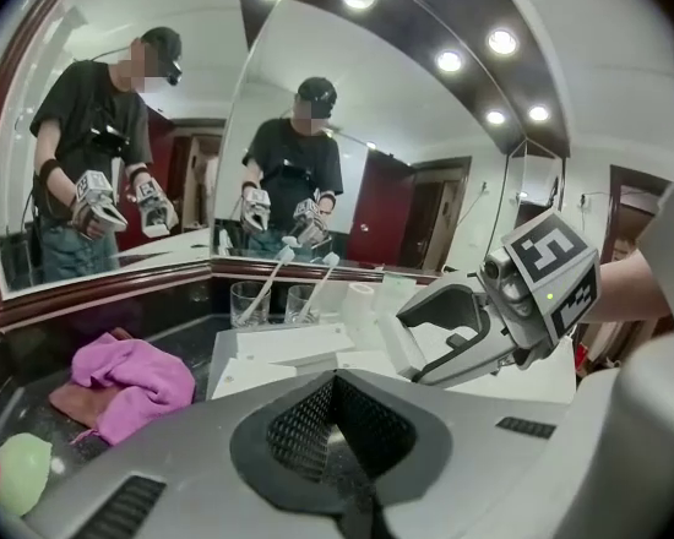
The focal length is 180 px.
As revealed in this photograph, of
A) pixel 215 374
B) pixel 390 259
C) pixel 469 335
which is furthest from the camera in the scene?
pixel 390 259

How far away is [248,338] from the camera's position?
9.56 inches

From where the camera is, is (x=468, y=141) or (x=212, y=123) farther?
(x=468, y=141)

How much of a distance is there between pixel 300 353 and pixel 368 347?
191mm

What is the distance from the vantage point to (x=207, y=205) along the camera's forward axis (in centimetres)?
29.4

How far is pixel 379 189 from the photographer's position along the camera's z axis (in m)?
1.946

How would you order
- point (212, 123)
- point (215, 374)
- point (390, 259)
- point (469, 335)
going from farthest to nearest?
point (390, 259)
point (469, 335)
point (212, 123)
point (215, 374)

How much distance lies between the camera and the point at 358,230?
6.551ft

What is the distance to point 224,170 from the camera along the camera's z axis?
1.316 metres

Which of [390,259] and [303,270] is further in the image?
[390,259]

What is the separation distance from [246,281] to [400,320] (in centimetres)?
30.3

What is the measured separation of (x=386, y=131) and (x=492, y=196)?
1219mm

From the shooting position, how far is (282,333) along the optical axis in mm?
272

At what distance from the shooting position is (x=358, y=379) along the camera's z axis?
3.56 inches

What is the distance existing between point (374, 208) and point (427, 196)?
0.649 meters

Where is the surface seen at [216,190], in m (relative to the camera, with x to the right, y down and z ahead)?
(-0.227, -0.152, 0.299)

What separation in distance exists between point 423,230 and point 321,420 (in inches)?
88.64

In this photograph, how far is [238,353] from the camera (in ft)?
0.719

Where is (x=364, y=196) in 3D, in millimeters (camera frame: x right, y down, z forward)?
(297, -786, 1910)

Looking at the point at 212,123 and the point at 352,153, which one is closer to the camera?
the point at 212,123

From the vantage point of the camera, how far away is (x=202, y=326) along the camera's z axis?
1.030 ft

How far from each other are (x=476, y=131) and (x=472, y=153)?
0.701 ft

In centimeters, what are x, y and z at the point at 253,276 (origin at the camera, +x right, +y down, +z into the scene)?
(-17.3, 1.3, 36.1)
